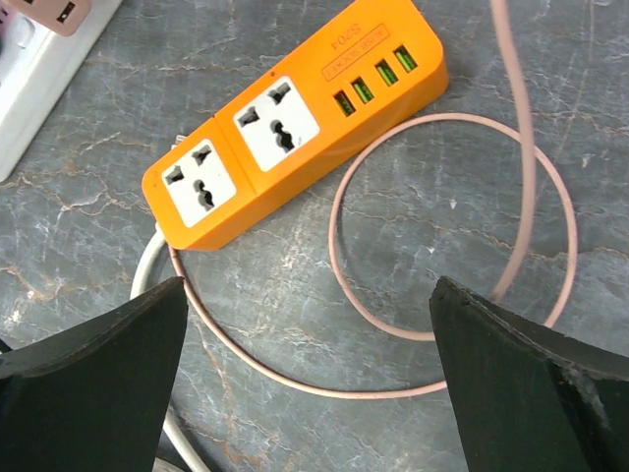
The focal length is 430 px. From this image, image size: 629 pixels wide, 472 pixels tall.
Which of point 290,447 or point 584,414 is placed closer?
point 584,414

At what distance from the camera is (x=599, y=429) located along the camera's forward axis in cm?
6.2

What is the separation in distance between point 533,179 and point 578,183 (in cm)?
1.8

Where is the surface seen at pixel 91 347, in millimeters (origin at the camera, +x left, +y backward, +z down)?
(45, -85, 23)

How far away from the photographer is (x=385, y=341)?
210 mm

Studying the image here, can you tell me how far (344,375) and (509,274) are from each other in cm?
9.4

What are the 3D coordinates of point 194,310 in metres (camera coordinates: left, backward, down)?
(0.070, -0.247, 0.043)

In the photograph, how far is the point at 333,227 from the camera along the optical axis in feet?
0.717

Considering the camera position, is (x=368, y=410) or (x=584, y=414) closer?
(x=584, y=414)

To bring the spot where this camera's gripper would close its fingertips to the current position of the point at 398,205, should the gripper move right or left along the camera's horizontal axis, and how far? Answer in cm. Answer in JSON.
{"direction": "right", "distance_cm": 4.3}

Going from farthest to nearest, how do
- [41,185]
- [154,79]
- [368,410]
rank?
[41,185] → [154,79] → [368,410]

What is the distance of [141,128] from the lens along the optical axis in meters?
0.263

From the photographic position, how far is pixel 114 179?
0.269 meters

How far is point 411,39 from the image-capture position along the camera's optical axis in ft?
0.584

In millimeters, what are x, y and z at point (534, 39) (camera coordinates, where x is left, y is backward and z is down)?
(-99, -191, -89)

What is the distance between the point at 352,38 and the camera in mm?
187

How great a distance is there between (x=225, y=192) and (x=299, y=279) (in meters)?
0.060

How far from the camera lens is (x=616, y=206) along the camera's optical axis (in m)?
0.179

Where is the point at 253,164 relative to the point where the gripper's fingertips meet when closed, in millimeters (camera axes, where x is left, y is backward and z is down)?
(27, -52, -51)

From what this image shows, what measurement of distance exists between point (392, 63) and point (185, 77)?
13.3cm

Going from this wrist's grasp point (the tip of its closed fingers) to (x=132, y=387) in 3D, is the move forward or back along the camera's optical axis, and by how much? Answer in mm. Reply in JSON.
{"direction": "back", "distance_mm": 48}

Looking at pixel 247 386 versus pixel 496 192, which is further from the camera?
pixel 247 386

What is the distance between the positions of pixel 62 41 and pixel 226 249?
0.165 meters

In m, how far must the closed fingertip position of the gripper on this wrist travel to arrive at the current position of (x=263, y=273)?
0.087

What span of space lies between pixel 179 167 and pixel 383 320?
129 mm

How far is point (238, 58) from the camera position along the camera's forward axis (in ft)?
0.791

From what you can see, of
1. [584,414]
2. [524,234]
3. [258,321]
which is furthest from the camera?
[258,321]
